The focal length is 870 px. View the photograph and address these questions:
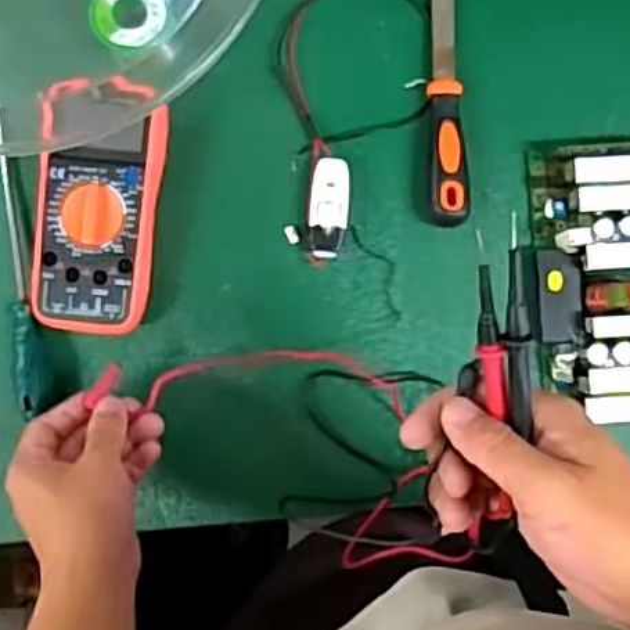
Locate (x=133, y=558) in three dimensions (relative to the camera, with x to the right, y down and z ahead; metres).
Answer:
(-0.106, 0.143, 0.521)

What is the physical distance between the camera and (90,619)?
459 millimetres

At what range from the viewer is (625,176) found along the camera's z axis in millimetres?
602

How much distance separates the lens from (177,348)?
64.0 cm

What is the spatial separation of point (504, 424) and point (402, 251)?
26.2 cm

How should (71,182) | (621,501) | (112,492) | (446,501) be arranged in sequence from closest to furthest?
(621,501)
(446,501)
(112,492)
(71,182)

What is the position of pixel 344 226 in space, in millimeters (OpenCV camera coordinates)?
(21, -64, 621)

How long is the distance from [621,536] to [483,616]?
0.115 m

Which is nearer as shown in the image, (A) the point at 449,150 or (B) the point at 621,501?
(B) the point at 621,501

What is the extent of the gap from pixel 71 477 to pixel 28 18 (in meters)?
0.350

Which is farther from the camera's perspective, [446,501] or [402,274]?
[402,274]

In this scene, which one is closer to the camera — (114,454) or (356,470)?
(114,454)

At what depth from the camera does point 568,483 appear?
0.355 meters

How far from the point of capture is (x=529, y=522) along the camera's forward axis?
364 mm

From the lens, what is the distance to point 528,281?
62.2cm

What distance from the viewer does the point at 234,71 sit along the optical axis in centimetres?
62.6

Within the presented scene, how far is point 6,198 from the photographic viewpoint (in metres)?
0.631

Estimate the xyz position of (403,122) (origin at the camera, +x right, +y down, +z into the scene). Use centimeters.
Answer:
(6.6, -14.3, 63.3)

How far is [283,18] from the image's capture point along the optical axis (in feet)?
2.069

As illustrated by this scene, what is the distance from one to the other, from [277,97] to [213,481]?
0.920ft

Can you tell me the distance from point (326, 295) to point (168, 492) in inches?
7.09

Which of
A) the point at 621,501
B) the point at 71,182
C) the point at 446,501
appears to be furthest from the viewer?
the point at 71,182

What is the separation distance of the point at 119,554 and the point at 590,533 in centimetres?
27.2
